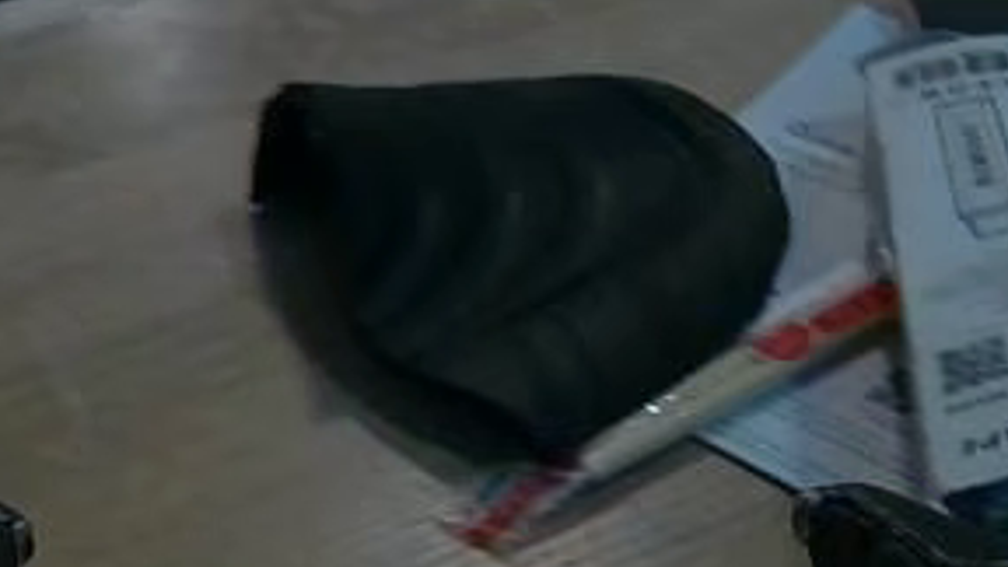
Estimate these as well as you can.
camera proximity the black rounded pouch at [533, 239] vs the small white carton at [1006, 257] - The small white carton
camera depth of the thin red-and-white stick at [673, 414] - 24.3 centimeters
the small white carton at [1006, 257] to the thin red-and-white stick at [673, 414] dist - 5.7 centimeters
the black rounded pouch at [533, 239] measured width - 9.9 centimeters
